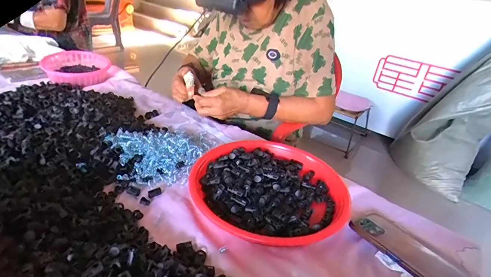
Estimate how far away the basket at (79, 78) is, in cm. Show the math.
Edges: (39, 63), (108, 73)
Actual span ≈ 20.5 cm
Span in pixels = sqrt((108 - 39)^2 + (73 - 63)^2) = 70 px
Focal length ≈ 290 px
Distance = focal length * actual span / span in pixels = 290 * 20.5 / 70 = 84.9 cm
